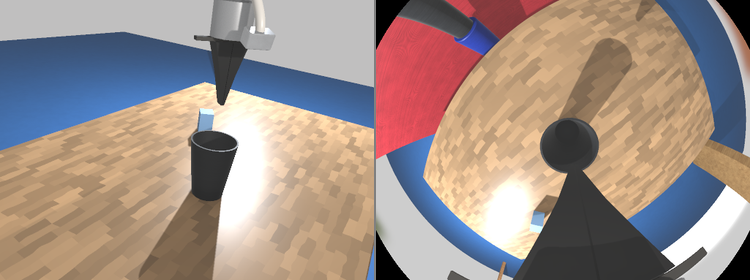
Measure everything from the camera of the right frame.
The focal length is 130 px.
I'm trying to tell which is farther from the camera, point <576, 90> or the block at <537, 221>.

The block at <537, 221> is farther.

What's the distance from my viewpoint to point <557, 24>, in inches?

Looks like 8.7 in.

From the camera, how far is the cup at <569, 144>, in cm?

Around 29.0 cm.

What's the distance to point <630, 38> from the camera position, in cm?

I'd say 22.7 cm.

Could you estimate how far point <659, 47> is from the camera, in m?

0.226 m, roughly.

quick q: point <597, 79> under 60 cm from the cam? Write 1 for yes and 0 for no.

1

